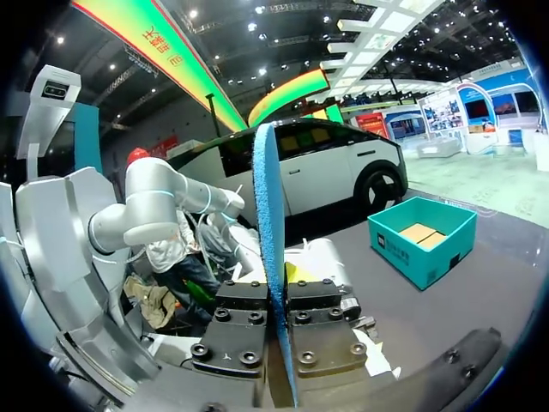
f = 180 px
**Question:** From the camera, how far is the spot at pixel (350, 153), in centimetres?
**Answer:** Around 252.9 cm.

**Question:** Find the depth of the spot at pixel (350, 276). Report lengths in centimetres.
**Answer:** Around 56.7 cm.

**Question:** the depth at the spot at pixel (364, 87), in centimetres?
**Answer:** Estimated at 593.7 cm.

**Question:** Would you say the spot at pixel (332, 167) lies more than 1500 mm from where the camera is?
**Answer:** yes

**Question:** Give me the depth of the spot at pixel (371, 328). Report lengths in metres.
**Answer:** 0.300 m or so.

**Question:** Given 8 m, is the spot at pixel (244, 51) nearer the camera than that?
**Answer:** yes

